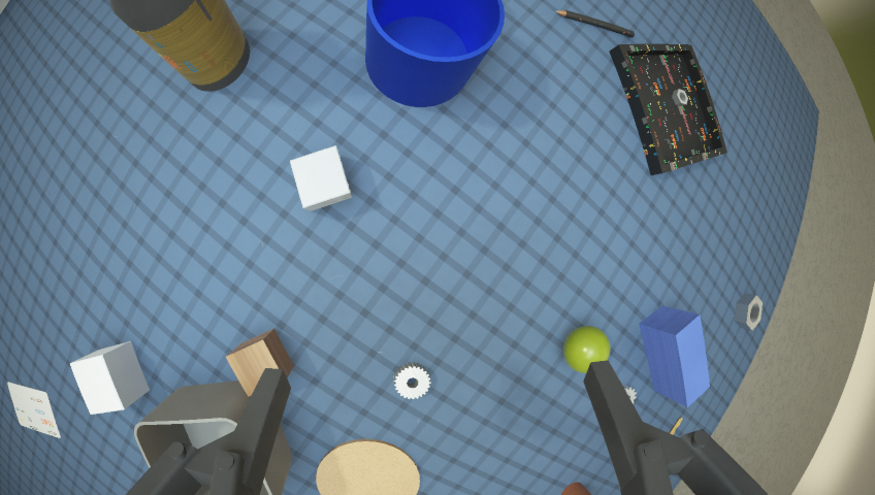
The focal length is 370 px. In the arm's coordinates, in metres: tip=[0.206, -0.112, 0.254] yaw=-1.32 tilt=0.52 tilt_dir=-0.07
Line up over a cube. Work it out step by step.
Cube: pixel (258, 359)
Spot straight below the gripper: (392, 291)
Gap right in the picture ~ -0.096 m
Gap up in the picture ~ -0.039 m
Picture right, in the arm's axes = (cos(yaw), sin(yaw)) = (cos(-1.32), sin(-1.32)) = (0.248, -0.969)
Picture up, in the arm's axes = (-sin(yaw), cos(yaw)) = (0.969, 0.248)
Move = gap right * picture right + gap up * picture up = -0.096 * (0.248, -0.969) + (-0.039) * (0.969, 0.248) = (-0.062, 0.083) m
Goal = tip + move = (0.206, -0.112) + (-0.062, 0.083) = (0.144, -0.029) m
Length of the move = sqrt((-0.062)**2 + 0.083**2) = 0.104 m
Already lined up (within 0.02 m)? 0.104 >= 0.02, so no
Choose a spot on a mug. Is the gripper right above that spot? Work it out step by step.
Mug: pixel (428, 37)
Spot straight below the gripper: (392, 291)
Gap right in the picture ~ 0.030 m
Gap up in the picture ~ 0.201 m
Picture right, in the arm's axes = (cos(yaw), sin(yaw)) = (cos(-1.32), sin(-1.32)) = (0.248, -0.969)
Picture up, in the arm's axes = (-sin(yaw), cos(yaw)) = (0.969, 0.248)
Move = gap right * picture right + gap up * picture up = 0.030 * (0.248, -0.969) + 0.201 * (0.969, 0.248) = (0.202, 0.021) m
Goal = tip + move = (0.206, -0.112) + (0.202, 0.021) = (0.408, -0.091) m
Length of the move = sqrt(0.202**2 + 0.021**2) = 0.203 m
Lined up (within 0.02 m)? 0.203 >= 0.02, so no
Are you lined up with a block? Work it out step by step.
Block: pixel (320, 178)
Spot straight below the gripper: (392, 291)
Gap right in the picture ~ -0.047 m
Gap up in the picture ~ 0.079 m
Picture right, in the arm's axes = (cos(yaw), sin(yaw)) = (cos(-1.32), sin(-1.32)) = (0.248, -0.969)
Picture up, in the arm's axes = (-sin(yaw), cos(yaw)) = (0.969, 0.248)
Move = gap right * picture right + gap up * picture up = -0.047 * (0.248, -0.969) + 0.079 * (0.969, 0.248) = (0.065, 0.065) m
Goal = tip + move = (0.206, -0.112) + (0.065, 0.065) = (0.271, -0.047) m
Length of the move = sqrt(0.065**2 + 0.065**2) = 0.092 m
Lined up (within 0.02 m)? 0.092 >= 0.02, so no
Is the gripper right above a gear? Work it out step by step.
Gear: pixel (414, 387)
Spot straight below the gripper: (392, 291)
Gap right in the picture ~ 0.013 m
Gap up in the picture ~ -0.074 m
Picture right, in the arm's axes = (cos(yaw), sin(yaw)) = (cos(-1.32), sin(-1.32)) = (0.248, -0.969)
Picture up, in the arm's axes = (-sin(yaw), cos(yaw)) = (0.969, 0.248)
Move = gap right * picture right + gap up * picture up = 0.013 * (0.248, -0.969) + (-0.074) * (0.969, 0.248) = (-0.068, -0.031) m
Goal = tip + move = (0.206, -0.112) + (-0.068, -0.031) = (0.138, -0.143) m
Length of the move = sqrt((-0.068)**2 + (-0.031)**2) = 0.075 m
Lined up (within 0.02 m)? 0.075 >= 0.02, so no
